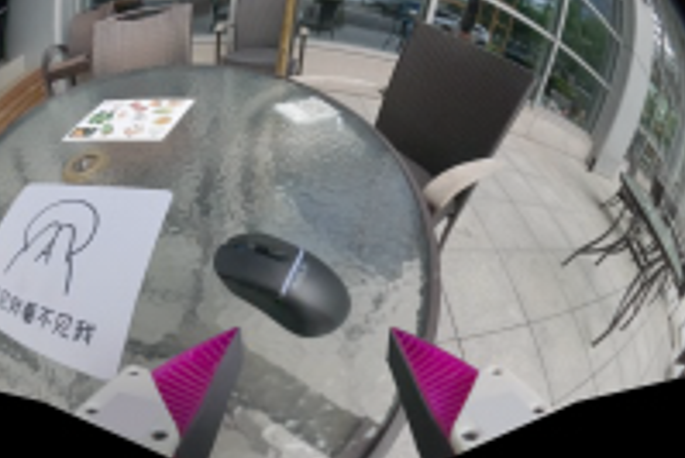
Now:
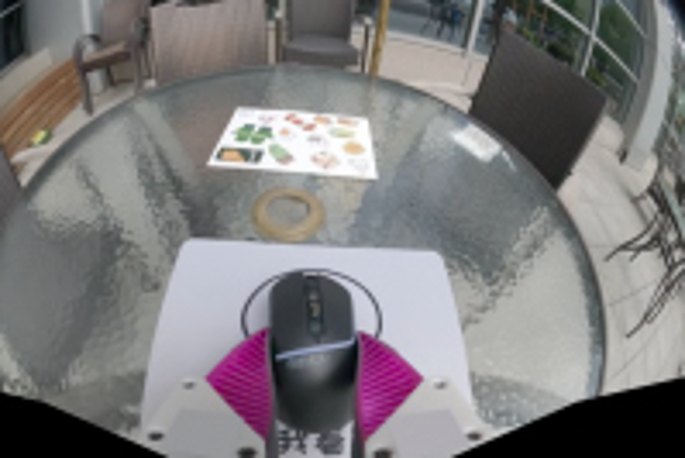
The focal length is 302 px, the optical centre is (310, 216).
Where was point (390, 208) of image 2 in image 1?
[157, 160]
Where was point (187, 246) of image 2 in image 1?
[24, 190]
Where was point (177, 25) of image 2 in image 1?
[114, 37]
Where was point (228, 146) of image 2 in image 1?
[80, 127]
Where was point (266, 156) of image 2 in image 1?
[97, 131]
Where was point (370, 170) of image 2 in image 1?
[160, 134]
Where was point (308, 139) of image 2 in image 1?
[134, 117]
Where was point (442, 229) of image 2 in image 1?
[193, 175]
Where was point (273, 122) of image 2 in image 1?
[120, 108]
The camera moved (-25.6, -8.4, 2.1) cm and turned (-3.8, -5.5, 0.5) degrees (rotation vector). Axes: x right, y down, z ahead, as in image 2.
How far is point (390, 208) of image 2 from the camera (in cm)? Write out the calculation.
Same point in image 1: (157, 160)
Lens distortion: too large to triangulate
Estimated depth ≈ 33.8 cm
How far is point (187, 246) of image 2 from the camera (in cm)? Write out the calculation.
Same point in image 1: (24, 190)
Lens distortion: too large to triangulate
Estimated depth ≈ 28.6 cm
